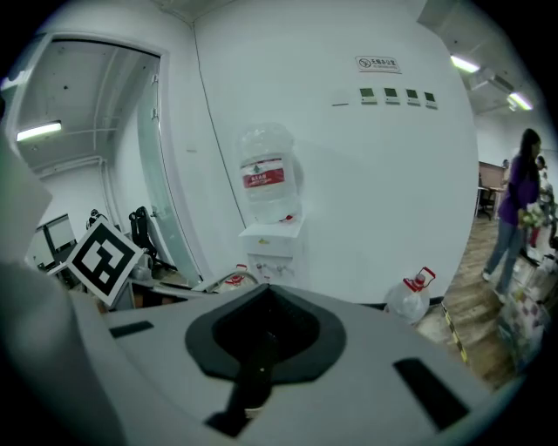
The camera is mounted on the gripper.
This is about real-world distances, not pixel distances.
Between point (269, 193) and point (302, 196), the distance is 244 mm.
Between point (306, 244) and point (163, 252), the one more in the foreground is point (306, 244).
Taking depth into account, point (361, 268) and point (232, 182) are 989 mm apart.
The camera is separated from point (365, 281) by 738 mm.
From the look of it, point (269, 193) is 534 mm from the camera.
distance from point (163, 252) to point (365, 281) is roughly 2559 mm
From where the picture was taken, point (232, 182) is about 805 mm away.
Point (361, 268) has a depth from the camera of 720 mm.
